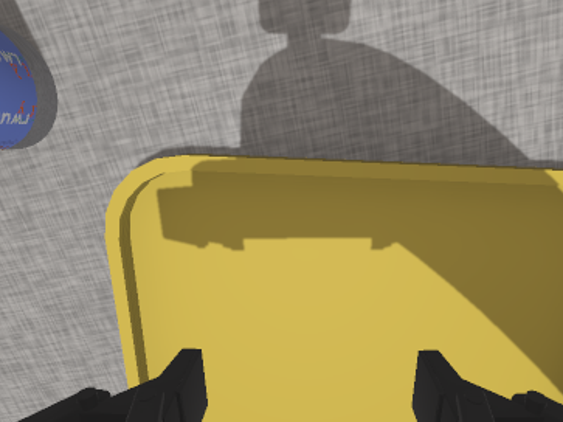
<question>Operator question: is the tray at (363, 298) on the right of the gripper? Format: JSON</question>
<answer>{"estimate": true}</answer>
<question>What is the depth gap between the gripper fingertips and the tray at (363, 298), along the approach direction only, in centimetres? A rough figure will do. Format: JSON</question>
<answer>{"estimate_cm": 10}</answer>
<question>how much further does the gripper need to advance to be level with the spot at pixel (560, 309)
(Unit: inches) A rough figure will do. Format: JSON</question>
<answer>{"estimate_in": 4}</answer>
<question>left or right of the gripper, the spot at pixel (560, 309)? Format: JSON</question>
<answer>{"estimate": "right"}</answer>
